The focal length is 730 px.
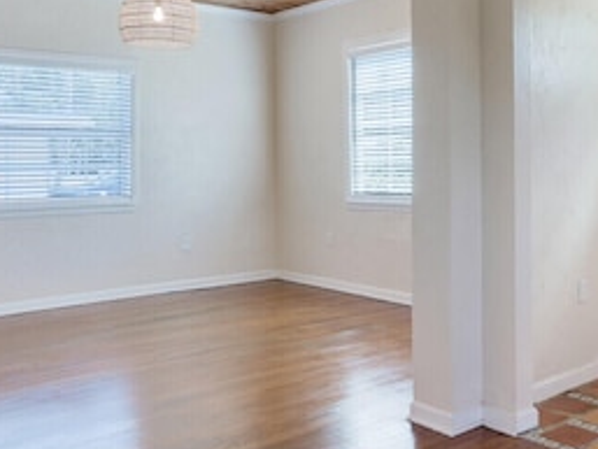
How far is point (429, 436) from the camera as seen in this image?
127 inches

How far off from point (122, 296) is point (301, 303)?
166cm

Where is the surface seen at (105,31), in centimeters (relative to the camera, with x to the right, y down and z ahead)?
(-166, -172, 663)

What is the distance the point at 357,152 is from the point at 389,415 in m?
3.64

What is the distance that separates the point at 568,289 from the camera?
12.1ft

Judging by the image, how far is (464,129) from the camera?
10.2 feet

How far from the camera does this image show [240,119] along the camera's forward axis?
7.56 meters

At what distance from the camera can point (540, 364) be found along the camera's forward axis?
359 centimetres

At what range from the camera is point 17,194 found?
252 inches

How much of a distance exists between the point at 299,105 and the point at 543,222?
14.0 ft

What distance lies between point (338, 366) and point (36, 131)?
354 cm

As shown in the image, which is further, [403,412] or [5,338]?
[5,338]

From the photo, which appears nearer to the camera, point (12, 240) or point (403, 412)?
point (403, 412)

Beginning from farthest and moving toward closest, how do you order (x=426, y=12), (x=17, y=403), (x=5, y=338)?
1. (x=5, y=338)
2. (x=17, y=403)
3. (x=426, y=12)

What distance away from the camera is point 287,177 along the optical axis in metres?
7.70

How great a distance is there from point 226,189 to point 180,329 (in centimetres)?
221

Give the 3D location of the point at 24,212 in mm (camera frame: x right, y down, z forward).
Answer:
(-2191, -126, 6418)

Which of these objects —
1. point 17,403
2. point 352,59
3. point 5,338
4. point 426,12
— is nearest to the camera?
point 426,12

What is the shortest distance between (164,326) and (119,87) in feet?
7.73

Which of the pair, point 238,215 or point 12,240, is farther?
point 238,215

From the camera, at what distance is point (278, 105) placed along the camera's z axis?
7731mm

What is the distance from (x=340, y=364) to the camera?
446 centimetres

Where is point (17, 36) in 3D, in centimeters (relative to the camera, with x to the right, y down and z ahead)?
(-224, -156, 624)
